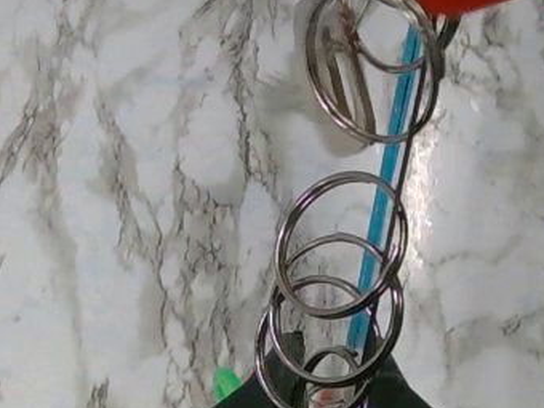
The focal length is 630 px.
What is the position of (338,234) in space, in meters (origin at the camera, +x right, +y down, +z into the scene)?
(0.042, 0.019, 0.392)

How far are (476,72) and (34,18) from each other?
33.0cm

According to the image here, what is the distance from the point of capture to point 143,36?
47.7 cm

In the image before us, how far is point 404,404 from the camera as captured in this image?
0.312 feet

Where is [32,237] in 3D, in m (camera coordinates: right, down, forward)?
(-0.166, 0.025, 0.466)

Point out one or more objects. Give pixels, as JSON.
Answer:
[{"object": "keyring", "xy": [335, 277]}]

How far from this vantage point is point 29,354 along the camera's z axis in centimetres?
44.5

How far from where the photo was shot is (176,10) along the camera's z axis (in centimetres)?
47.4

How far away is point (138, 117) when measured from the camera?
0.462 metres

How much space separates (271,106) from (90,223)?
149mm

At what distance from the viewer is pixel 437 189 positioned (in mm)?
384

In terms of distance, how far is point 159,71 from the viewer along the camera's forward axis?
0.466m

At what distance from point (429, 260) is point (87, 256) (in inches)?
9.19

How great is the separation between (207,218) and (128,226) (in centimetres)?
5.7

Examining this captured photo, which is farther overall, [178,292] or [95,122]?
[95,122]

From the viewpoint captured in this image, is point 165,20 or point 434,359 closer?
point 434,359

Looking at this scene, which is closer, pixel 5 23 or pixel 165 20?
pixel 165 20

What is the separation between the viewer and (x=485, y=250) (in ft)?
1.199
